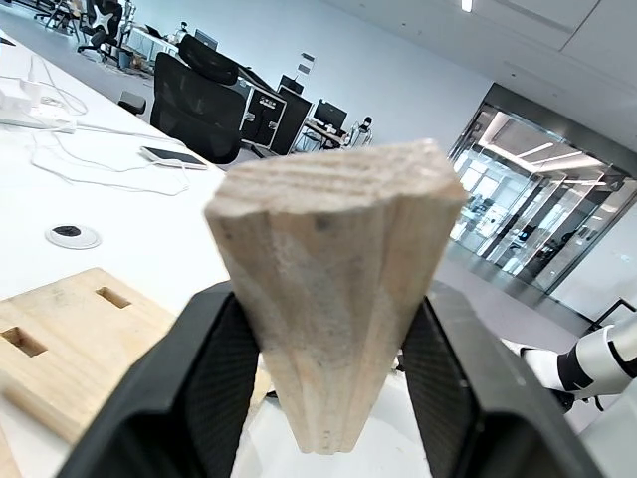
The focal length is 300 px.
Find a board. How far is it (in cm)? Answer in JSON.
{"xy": [330, 238], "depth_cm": 5.7}
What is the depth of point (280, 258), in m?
0.061
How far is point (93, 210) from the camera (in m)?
0.467
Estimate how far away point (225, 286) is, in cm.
7.7
